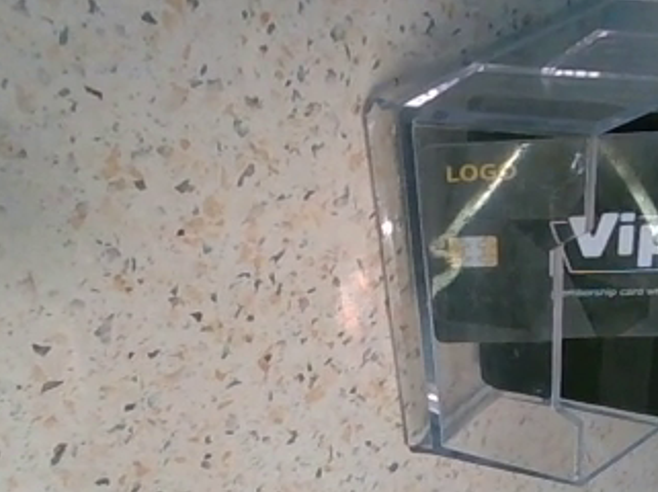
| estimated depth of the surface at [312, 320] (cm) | 18.3 |
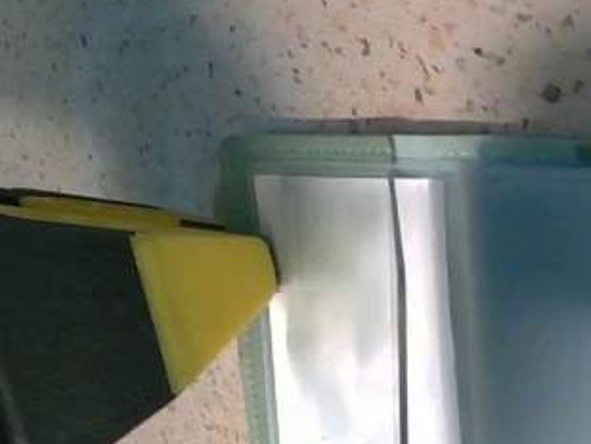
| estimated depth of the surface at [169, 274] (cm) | 16.3 |
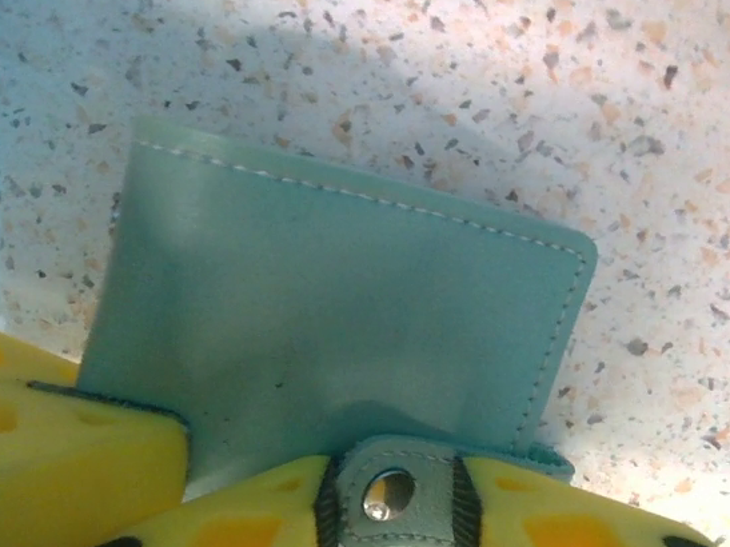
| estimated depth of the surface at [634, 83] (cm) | 8.8 |
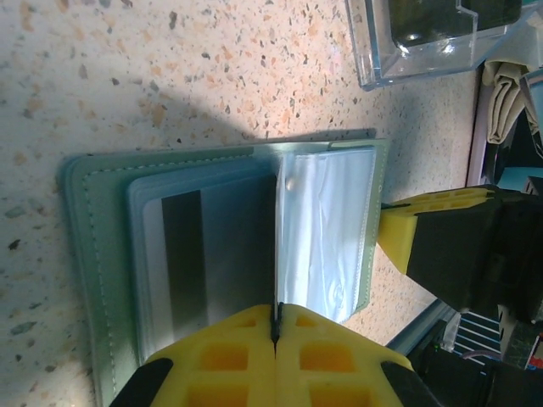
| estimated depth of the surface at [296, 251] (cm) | 14.2 |
